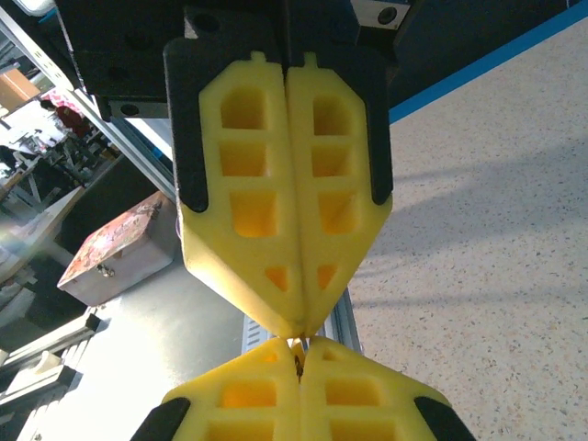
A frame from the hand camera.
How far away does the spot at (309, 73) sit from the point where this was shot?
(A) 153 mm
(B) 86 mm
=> (B) 86 mm
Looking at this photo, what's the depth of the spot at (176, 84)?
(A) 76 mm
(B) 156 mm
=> (A) 76 mm
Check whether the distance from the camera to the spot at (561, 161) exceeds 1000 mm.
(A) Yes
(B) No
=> (B) No
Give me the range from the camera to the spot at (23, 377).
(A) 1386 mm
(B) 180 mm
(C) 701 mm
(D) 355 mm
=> (C) 701 mm
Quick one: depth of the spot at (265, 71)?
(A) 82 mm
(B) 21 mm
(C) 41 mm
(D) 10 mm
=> (A) 82 mm
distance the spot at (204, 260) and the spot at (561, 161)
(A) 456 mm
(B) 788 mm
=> (A) 456 mm
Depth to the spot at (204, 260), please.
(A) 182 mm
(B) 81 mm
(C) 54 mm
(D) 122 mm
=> (B) 81 mm
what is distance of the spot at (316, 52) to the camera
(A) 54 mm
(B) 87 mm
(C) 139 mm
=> (B) 87 mm
